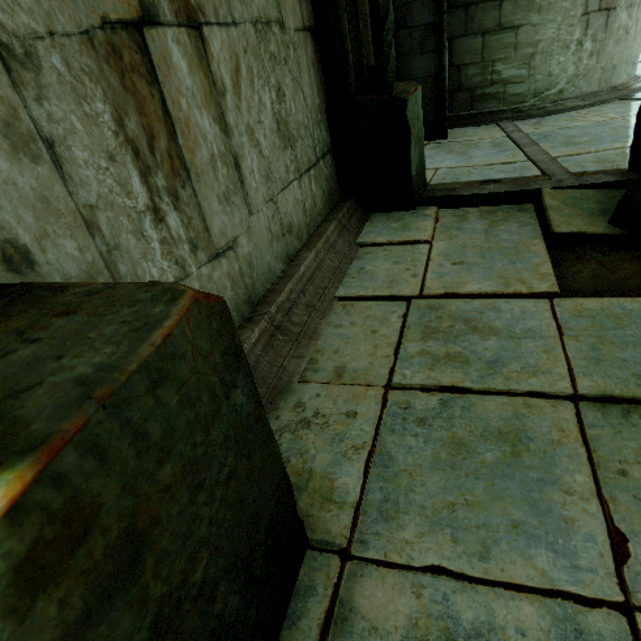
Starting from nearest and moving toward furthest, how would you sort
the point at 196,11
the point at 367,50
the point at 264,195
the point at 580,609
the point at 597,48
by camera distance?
1. the point at 580,609
2. the point at 196,11
3. the point at 264,195
4. the point at 367,50
5. the point at 597,48

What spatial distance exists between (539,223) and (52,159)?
10.6 feet

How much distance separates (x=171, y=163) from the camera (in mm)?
1790

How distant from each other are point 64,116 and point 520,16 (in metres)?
7.37

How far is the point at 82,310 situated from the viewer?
0.89 m

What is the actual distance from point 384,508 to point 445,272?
1713mm

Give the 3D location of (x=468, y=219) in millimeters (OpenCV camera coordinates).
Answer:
(1264, -851, 3487)

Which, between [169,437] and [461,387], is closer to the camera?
[169,437]

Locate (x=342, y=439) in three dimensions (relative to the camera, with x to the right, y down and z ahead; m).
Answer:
(0.10, 0.50, 1.73)

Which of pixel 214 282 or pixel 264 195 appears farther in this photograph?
pixel 264 195

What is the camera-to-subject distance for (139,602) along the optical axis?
70 cm

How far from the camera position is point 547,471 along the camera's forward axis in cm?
144

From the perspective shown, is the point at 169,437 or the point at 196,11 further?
the point at 196,11

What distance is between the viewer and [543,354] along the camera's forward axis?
1921 millimetres

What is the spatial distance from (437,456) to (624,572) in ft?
2.13

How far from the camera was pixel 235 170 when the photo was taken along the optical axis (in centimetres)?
224

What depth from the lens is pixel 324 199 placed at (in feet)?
11.5

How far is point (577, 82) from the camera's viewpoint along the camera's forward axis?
6.72 metres

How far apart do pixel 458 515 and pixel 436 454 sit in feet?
0.84

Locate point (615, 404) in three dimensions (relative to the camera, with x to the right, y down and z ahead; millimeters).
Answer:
(1218, 345, 1636)

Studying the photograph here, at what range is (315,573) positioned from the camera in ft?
4.28

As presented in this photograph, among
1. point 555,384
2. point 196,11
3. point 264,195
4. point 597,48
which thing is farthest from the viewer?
point 597,48

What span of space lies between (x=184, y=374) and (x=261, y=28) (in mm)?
2473
